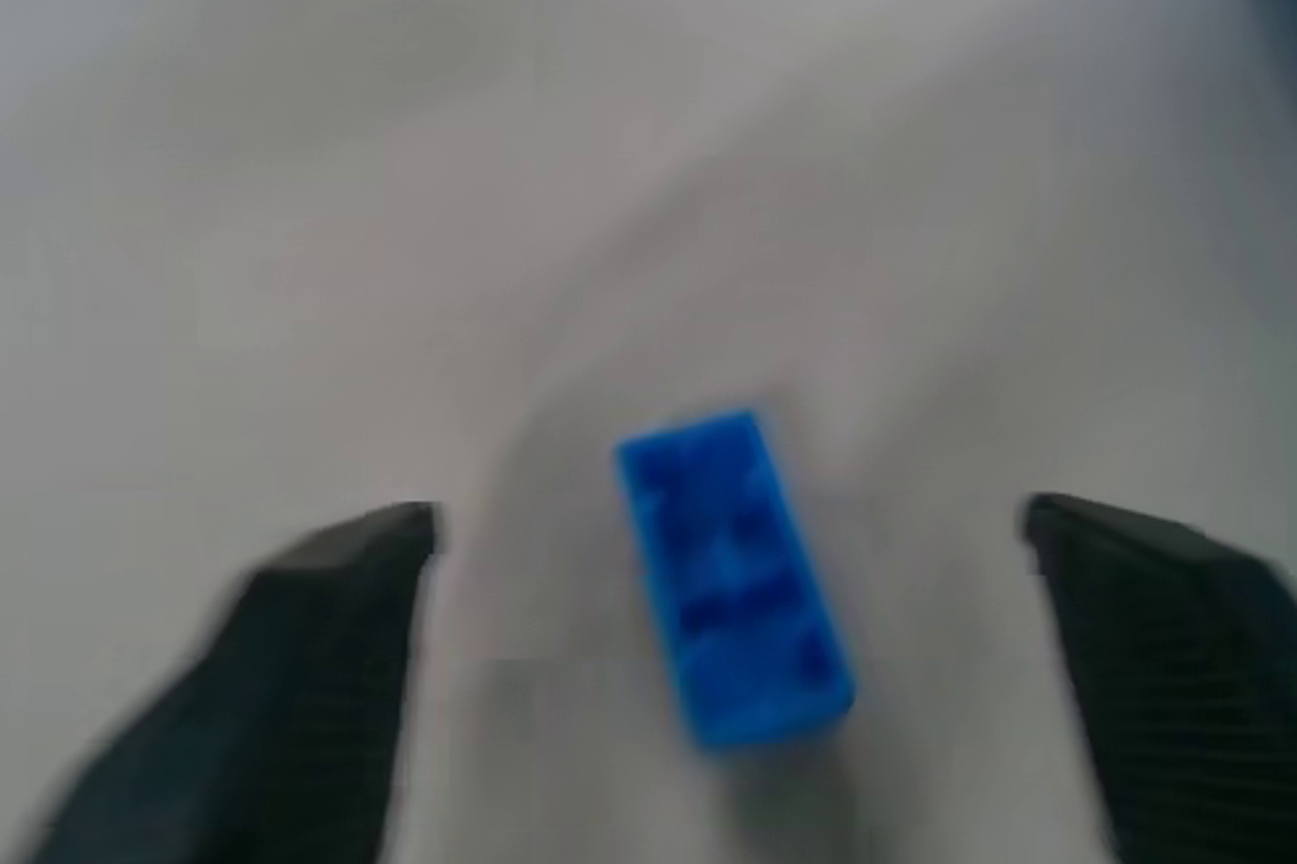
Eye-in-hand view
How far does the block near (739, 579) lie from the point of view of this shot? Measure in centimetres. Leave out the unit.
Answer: 10.2
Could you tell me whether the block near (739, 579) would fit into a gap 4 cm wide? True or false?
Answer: true
